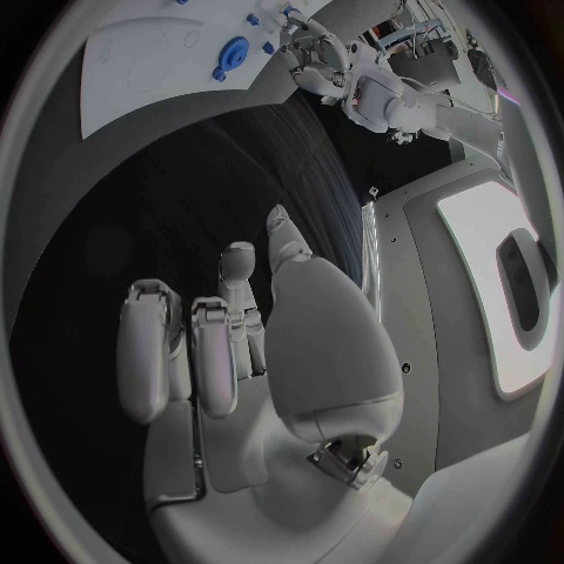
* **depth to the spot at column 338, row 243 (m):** 1.35
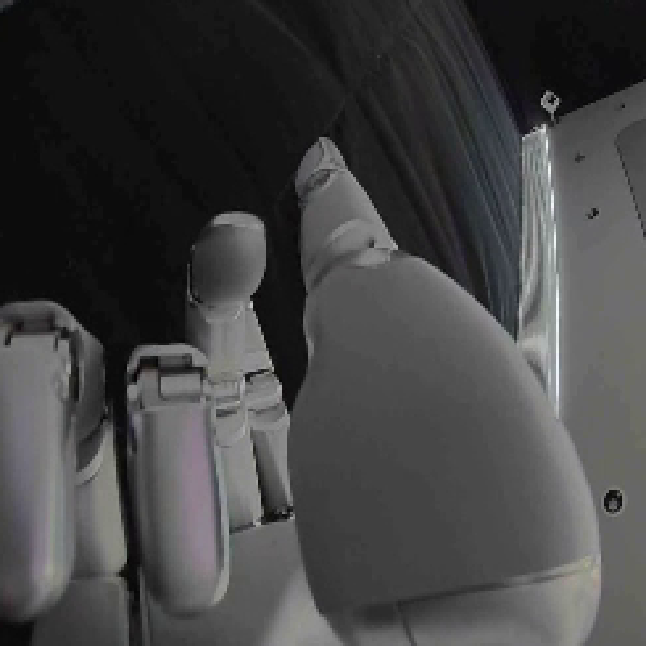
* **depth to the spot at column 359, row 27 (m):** 0.96
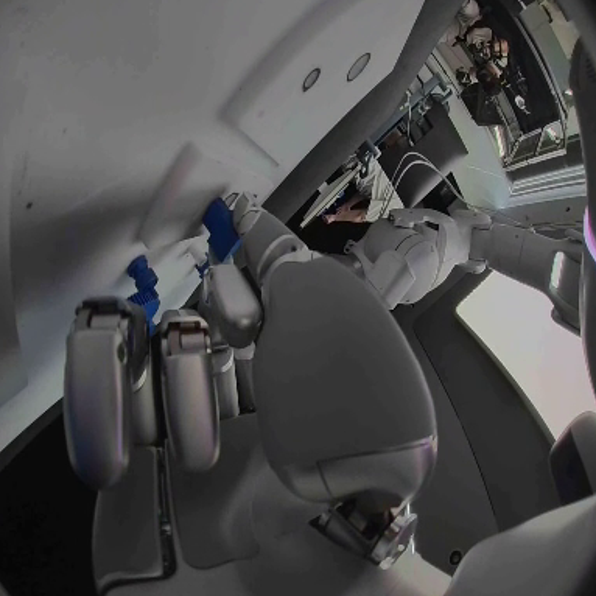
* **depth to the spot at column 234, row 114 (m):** 0.07
